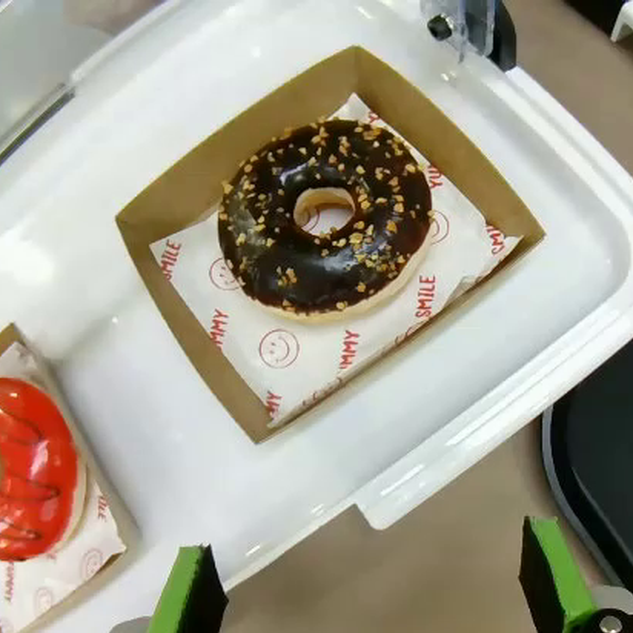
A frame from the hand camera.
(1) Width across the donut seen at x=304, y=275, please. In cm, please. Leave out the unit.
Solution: 8.9
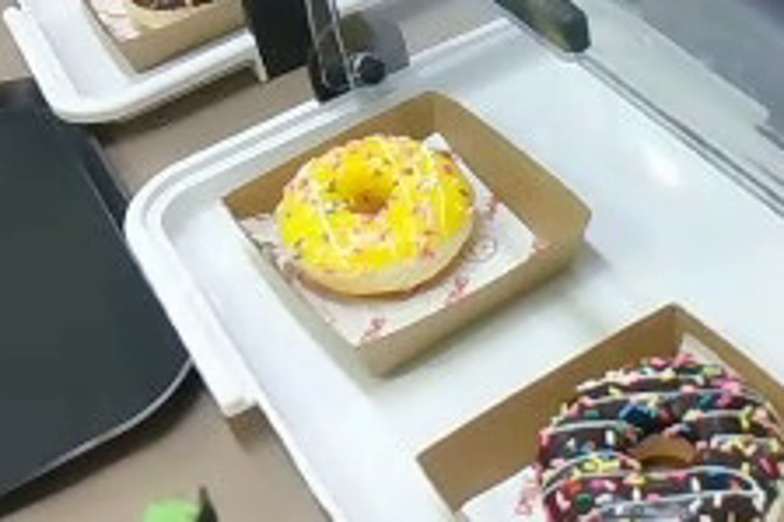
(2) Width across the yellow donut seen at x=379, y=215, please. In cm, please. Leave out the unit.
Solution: 9.4
